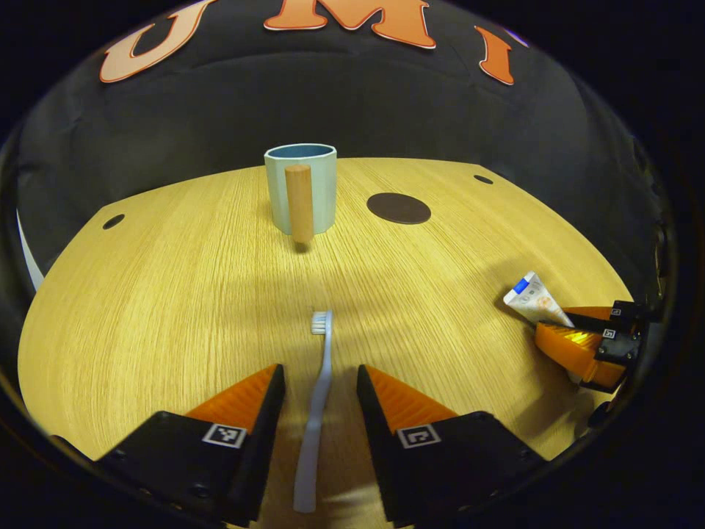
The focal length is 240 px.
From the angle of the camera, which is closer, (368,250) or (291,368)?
(291,368)

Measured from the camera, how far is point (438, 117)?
434mm

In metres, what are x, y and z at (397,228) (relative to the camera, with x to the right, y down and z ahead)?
(0.057, -0.051, 0.288)

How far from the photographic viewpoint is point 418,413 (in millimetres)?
86

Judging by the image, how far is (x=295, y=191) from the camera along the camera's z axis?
0.187 metres

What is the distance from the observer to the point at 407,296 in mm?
209

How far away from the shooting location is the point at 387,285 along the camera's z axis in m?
0.217

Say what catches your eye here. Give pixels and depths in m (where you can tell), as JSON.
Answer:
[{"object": "toothbrush", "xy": [316, 411], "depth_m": 0.124}, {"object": "tabletop", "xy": [176, 294], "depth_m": 0.184}, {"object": "dark round coaster", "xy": [398, 208], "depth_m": 0.325}, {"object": "cup", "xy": [301, 187]}]

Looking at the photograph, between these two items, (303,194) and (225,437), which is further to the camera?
(303,194)

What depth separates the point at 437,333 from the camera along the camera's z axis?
0.593 ft

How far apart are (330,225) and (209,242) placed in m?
0.151

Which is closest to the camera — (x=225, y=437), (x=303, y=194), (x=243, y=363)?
(x=225, y=437)

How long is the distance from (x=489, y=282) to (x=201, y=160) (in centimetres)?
58.3

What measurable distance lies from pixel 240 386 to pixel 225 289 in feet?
0.396

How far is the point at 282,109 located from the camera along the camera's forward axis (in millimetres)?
366

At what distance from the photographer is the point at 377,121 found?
17.26 inches

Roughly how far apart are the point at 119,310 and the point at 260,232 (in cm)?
20.4

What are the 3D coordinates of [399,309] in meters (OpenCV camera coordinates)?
(0.041, 0.044, 0.197)
